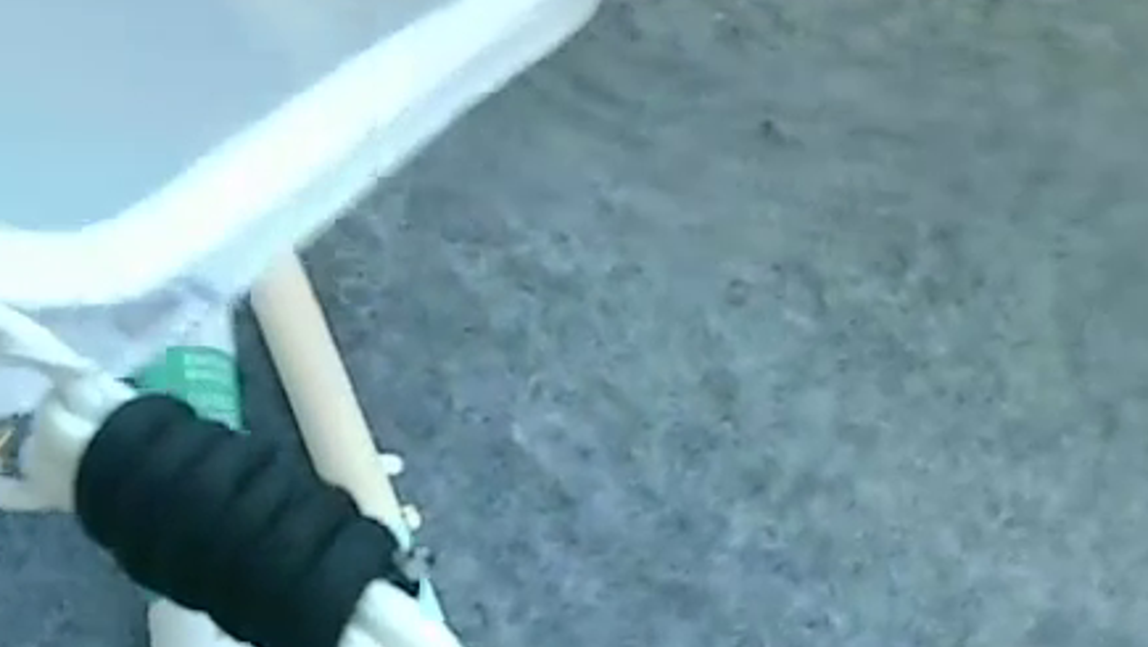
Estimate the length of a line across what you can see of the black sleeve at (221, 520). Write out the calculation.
True size ≈ 3.0 cm
Edges: (90, 446), (358, 599)
Size in the image = √((358 − 90)² + (599 − 446)²) = 309 px
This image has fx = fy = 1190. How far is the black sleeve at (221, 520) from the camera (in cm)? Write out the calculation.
Distance from the camera = focal length × true size / size in the image = 1190 × 3.0 / 309 = 11.6 cm
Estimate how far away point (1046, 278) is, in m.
0.27
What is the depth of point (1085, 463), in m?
0.25
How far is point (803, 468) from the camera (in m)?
0.24
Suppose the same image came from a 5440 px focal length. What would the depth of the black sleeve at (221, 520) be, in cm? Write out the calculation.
Distance from the camera = focal length × true size / size in the image = 5440 × 3.0 / 309 = 52.8 cm
